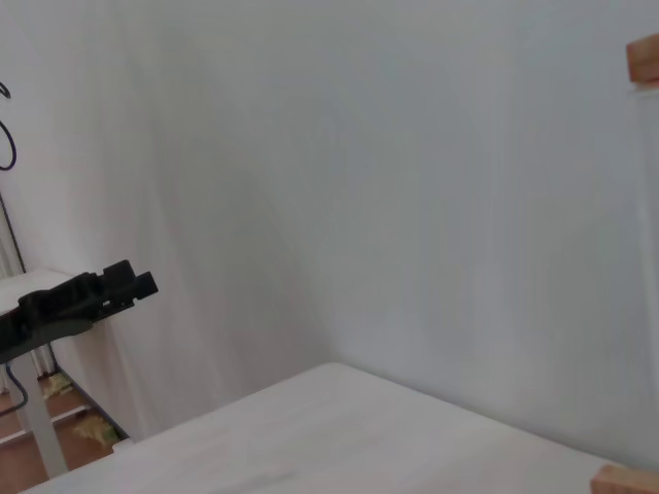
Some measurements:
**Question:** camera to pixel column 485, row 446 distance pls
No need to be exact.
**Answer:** 584mm

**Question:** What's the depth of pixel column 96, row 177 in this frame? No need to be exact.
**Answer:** 1492mm

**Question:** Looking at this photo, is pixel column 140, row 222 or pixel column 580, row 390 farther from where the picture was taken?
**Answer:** Pixel column 140, row 222

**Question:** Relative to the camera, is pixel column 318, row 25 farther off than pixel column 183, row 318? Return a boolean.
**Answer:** False

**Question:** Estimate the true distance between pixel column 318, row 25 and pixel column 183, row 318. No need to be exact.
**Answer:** 760mm

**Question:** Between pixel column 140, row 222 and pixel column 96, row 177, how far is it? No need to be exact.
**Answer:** 248mm

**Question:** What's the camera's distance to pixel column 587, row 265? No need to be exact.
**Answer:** 505mm

